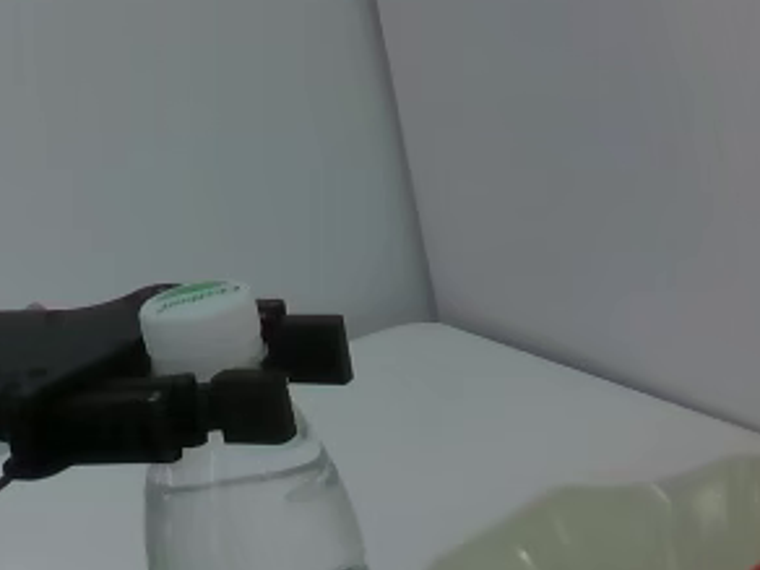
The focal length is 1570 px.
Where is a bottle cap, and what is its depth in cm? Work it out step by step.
Pixel: (201, 329)
Edges: (143, 340), (258, 321)
Apparent size = √((258 − 143)² + (340 − 321)²) = 117 px
Actual size ≈ 3.3 cm
Depth = focal length × actual size ÷ apparent size = 1570 × 3.3 ÷ 117 = 44.3 cm
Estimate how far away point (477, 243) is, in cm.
95.1
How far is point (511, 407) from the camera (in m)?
0.837
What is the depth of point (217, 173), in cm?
97.3
